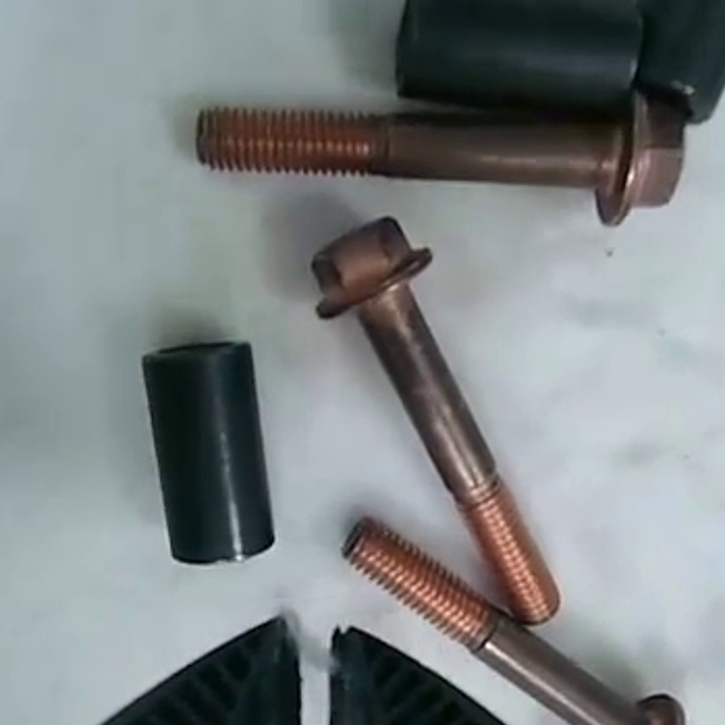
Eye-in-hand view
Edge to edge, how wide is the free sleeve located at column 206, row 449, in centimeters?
1.7 centimeters
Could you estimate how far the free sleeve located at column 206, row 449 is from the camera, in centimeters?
14.8 centimeters
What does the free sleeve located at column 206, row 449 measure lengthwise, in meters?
0.035 meters
